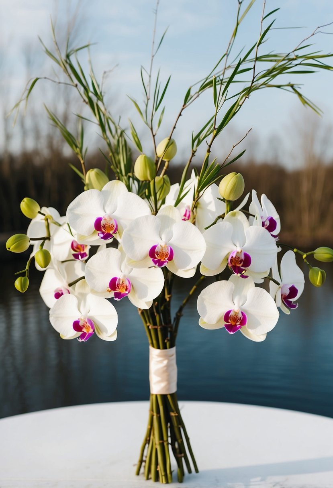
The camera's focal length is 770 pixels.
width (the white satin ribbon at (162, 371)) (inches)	1.4
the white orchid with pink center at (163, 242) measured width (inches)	3.6
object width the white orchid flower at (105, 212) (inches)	3.4
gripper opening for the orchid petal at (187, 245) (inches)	2.1
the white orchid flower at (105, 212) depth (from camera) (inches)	34.9
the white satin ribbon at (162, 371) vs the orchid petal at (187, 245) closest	orchid petal
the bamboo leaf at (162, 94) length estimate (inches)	1.9
